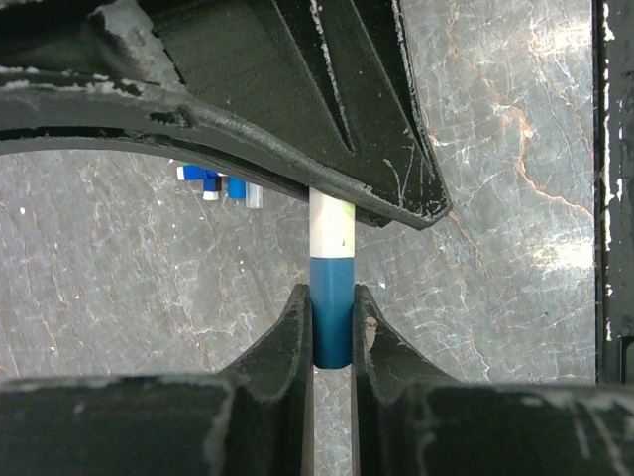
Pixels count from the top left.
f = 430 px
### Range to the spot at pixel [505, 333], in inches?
13.0 in

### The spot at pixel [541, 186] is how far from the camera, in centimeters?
30.5 cm

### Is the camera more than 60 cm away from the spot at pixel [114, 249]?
no

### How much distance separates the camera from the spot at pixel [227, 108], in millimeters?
88 mm

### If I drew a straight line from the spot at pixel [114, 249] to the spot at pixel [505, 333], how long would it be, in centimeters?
37.8 cm

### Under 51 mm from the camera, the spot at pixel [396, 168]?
no

